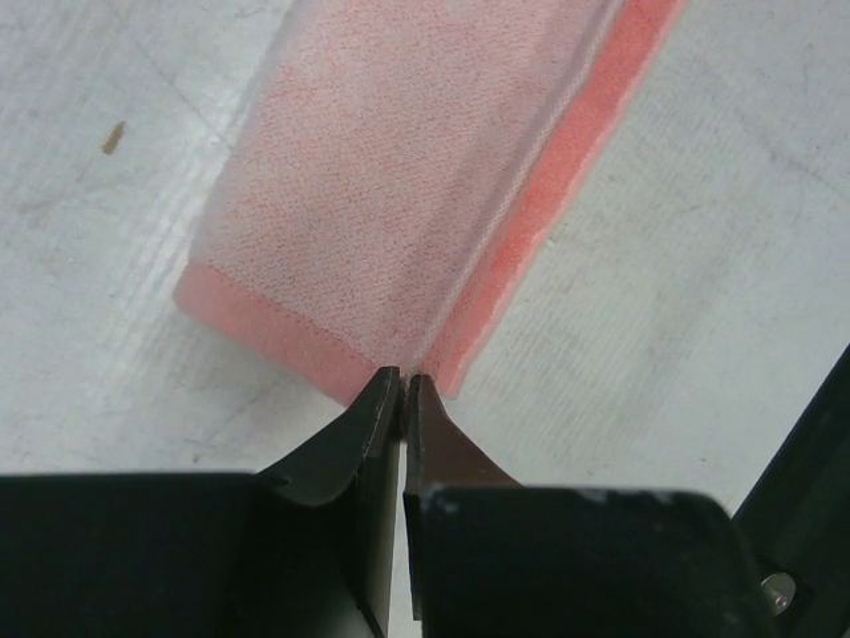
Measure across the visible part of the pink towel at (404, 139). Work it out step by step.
Real span ≈ 12.5 cm
Opposite edges: (271, 63), (552, 225)
Apparent span = √((552 - 271)² + (225 - 63)²) = 324 px
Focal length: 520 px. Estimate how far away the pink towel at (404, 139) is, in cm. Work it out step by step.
Depth = focal length × real span / apparent span = 520 × 12.5 / 324 = 20.1 cm
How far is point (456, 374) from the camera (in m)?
0.222
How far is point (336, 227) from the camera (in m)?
0.197
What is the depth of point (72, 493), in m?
0.034
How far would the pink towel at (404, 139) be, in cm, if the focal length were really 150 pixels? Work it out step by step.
Depth = focal length × real span / apparent span = 150 × 12.5 / 324 = 5.8 cm
